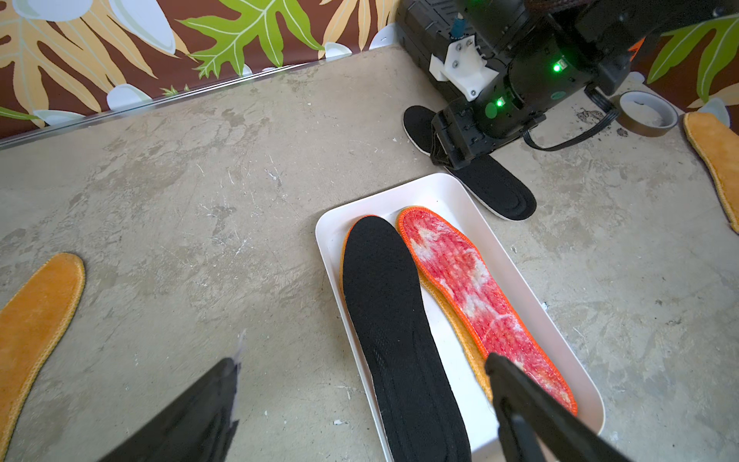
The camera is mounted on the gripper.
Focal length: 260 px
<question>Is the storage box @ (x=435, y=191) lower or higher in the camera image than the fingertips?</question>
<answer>In the camera image, the storage box @ (x=435, y=191) appears higher than the fingertips.</answer>
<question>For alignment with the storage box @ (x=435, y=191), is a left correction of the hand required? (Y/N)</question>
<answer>N</answer>
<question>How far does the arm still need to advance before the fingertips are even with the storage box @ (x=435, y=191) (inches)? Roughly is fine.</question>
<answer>11 in or so.</answer>
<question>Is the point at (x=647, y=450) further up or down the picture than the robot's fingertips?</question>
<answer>In the picture, the point at (x=647, y=450) appears further down.</answer>
